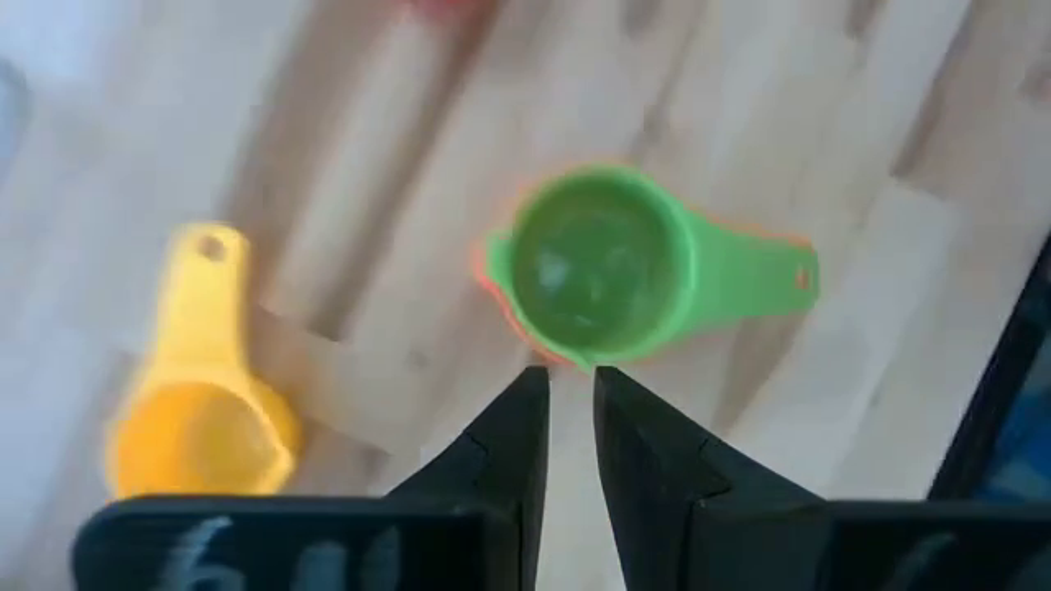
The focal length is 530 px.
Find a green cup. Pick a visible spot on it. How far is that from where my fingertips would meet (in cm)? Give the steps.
Where the fingertips would meet: pixel (578, 392), depth ≈ 11.0 cm
Green cup: pixel (614, 270), depth ≈ 26.4 cm
Forward = object depth − fingertip depth = 26.4 − 11.0 = 15.4 cm
Right of the fingertips ≈ 3.2 cm
Down from the fingertips ≈ -3.4 cm
Total distance = √(forward² + right² + down²) = √(15.4² + 3.2² + (-3.4)²) = 16.1 cm
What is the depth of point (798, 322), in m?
0.282
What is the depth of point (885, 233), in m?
0.283
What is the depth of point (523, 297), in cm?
22.2
